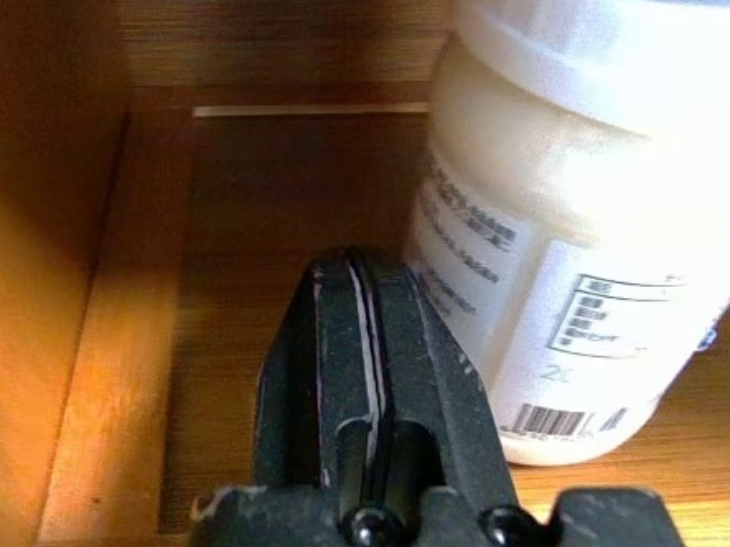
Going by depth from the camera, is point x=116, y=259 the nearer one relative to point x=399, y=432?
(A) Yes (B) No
B
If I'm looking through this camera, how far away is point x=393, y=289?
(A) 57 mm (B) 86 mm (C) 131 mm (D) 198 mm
B
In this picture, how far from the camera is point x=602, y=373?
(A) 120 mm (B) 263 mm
A
